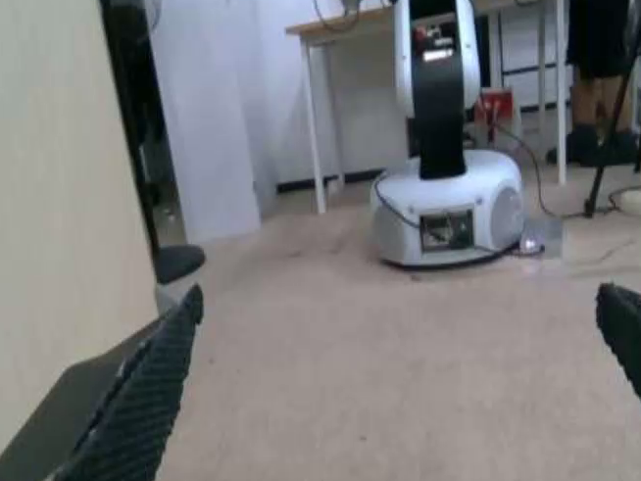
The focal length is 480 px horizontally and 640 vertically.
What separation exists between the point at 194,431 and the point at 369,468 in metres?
0.395

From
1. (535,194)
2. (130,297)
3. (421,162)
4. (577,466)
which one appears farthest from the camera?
(535,194)

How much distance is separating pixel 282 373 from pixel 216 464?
0.902 ft

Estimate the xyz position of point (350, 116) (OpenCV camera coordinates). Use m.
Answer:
(0.164, -0.487, 2.575)

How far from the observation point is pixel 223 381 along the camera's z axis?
116.3 centimetres

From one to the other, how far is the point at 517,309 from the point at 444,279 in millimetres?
273

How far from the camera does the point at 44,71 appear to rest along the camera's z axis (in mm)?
1100

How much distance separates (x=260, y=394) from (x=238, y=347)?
0.753ft

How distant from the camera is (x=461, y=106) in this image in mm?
1415

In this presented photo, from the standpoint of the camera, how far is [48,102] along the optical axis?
1.104 m

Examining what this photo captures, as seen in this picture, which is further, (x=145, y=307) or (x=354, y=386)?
(x=145, y=307)

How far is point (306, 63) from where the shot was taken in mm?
2230

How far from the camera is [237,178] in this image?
7.126ft

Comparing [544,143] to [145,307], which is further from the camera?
[544,143]

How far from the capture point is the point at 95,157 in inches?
48.16

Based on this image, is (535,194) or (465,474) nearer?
(465,474)

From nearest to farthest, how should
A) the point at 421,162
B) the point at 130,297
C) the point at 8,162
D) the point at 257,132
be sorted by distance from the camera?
1. the point at 8,162
2. the point at 130,297
3. the point at 421,162
4. the point at 257,132

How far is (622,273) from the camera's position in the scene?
4.130ft

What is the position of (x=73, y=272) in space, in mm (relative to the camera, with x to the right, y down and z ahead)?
(-566, 58, 1148)

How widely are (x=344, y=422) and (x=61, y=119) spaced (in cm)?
80.8

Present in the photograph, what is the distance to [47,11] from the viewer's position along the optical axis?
1116 millimetres

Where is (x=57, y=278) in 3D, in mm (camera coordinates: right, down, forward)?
(-581, 66, 1108)

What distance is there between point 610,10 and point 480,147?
0.872 m
